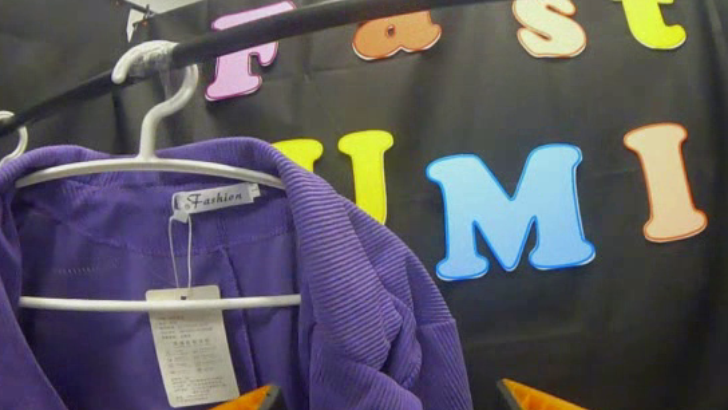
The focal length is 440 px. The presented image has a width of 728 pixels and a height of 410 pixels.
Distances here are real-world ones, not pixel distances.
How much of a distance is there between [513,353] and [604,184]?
447 millimetres

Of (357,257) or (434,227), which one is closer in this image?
(357,257)

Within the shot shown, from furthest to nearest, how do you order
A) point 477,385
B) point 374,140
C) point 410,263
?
point 374,140 > point 477,385 > point 410,263

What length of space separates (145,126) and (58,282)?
0.132 m

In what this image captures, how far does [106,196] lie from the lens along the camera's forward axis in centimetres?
24.2

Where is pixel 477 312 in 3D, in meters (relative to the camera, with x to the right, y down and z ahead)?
(0.230, 0.253, 0.833)

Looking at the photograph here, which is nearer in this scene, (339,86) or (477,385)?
(477,385)

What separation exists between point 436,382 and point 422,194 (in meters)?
0.655

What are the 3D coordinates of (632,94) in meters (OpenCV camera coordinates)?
(0.617, -0.288, 0.818)

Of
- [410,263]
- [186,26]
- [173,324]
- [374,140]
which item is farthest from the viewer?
[186,26]

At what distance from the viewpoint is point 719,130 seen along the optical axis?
2.371 ft

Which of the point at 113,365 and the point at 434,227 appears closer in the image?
the point at 113,365

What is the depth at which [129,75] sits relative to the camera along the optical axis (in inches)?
9.65

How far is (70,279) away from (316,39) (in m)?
1.011

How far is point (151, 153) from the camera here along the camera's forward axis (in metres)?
0.245

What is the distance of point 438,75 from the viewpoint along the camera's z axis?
95.9 cm

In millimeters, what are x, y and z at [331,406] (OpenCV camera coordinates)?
(-22, 142, 239)

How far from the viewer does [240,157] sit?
0.264 m

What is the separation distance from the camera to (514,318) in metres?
0.811

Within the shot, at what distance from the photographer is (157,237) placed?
10.02 inches

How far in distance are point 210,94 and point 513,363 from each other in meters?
1.080

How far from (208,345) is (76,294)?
9.8 cm

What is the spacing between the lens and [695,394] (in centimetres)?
66.2
